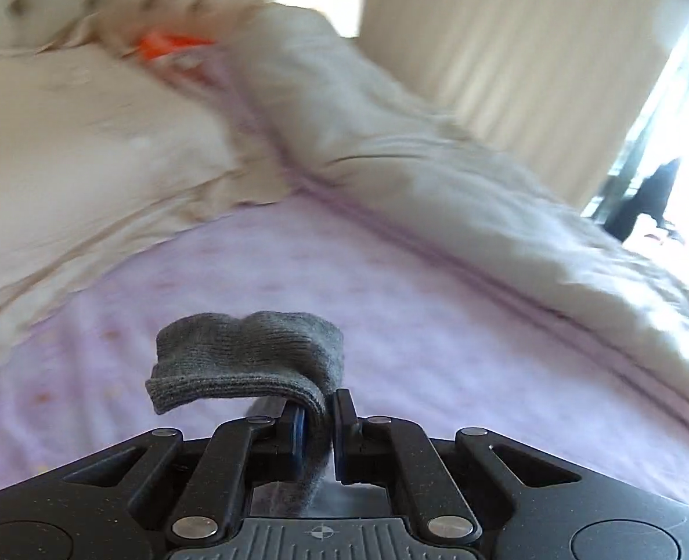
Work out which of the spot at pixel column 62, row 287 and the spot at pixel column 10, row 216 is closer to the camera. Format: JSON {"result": "spot at pixel column 10, row 216"}
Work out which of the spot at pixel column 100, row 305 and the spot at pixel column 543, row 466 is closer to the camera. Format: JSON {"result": "spot at pixel column 543, row 466"}
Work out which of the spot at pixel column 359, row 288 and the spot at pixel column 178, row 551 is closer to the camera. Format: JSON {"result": "spot at pixel column 178, row 551"}
